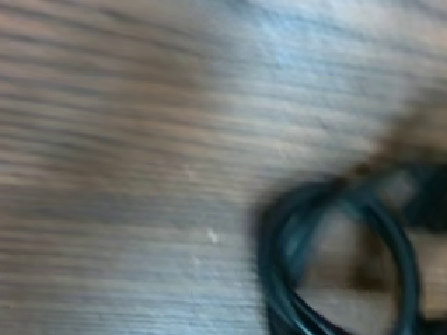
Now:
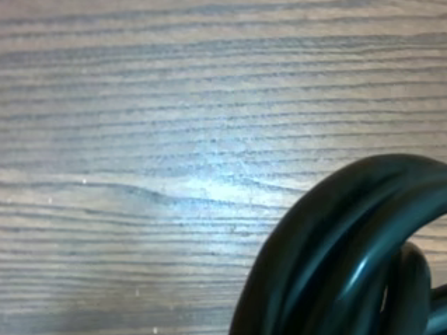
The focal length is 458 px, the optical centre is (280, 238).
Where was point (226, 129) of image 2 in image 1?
out of view
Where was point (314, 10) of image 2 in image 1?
out of view
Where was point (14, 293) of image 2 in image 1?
out of view
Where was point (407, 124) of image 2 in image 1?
out of view
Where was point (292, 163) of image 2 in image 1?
out of view
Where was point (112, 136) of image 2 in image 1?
out of view
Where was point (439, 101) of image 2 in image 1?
out of view
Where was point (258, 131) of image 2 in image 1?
out of view
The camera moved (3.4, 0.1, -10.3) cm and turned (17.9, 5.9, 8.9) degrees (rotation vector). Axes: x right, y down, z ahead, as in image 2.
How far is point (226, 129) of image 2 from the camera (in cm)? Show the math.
In image 1: out of view, so can't triangulate
Estimated depth ≈ 26.2 cm
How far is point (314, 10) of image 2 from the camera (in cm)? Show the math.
In image 1: out of view, so can't triangulate
Estimated depth ≈ 28.1 cm
